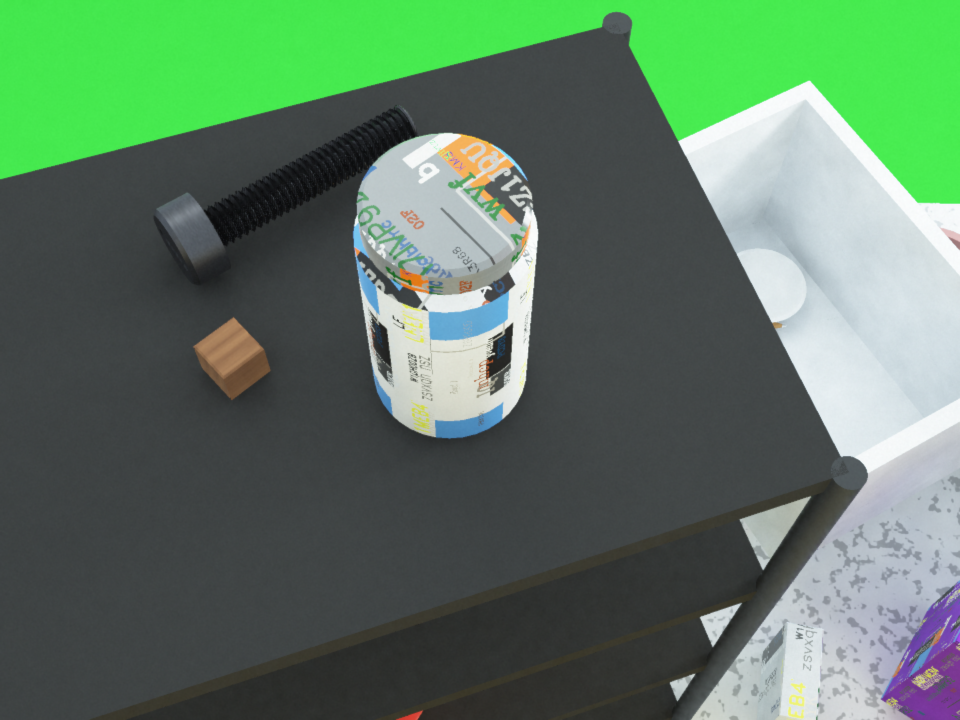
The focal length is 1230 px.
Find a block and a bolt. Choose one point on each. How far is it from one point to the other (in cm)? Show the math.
Block: pixel (232, 358), depth ≈ 51.1 cm
Bolt: pixel (272, 195), depth ≈ 54.5 cm
Gap in the image plane ≈ 7.3 cm
Depth gap = 54.5 - 51.1 = 3.4 cm
Distance = sqrt(gap in the image plane^2 + depth gap^2) = sqrt(7.3^2 + 3.4^2) = 8.1 cm
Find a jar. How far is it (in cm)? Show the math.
Pixel: (447, 281)
Edges: (359, 278), (532, 292)
Size in pixels = sqrt((532 - 359)^2 + (292 - 278)^2) = 174 px
True size ≈ 6.2 cm
Depth = focal length * true size / size in pixels = 1230 * 6.2 / 174 = 43.8 cm
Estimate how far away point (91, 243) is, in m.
0.562
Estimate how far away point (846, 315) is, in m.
1.085
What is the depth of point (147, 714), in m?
0.612
